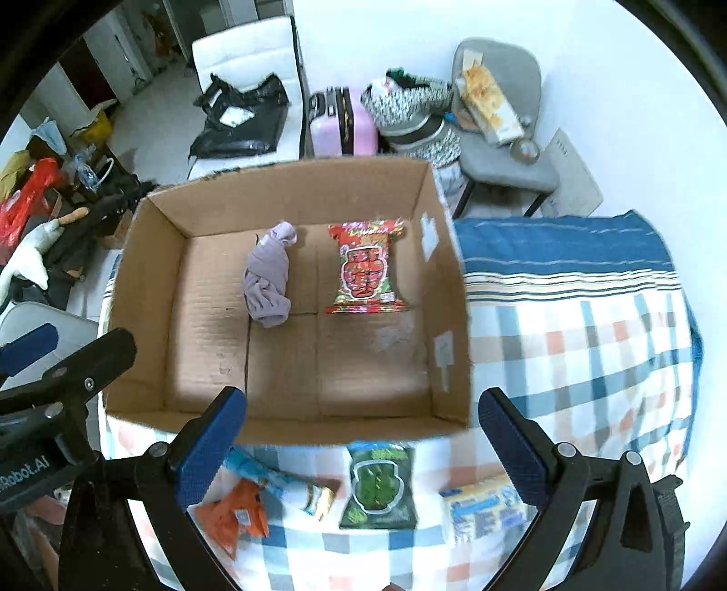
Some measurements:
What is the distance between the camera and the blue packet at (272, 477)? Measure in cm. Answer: 23.5cm.
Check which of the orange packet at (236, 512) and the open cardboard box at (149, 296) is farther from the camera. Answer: The open cardboard box.
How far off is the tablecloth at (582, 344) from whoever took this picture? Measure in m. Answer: 0.277m.
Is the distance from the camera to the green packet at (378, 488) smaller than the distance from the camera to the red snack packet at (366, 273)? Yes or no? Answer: Yes.
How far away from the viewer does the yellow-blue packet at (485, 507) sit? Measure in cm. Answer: 20.4cm.
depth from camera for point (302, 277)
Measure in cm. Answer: 30.9cm.
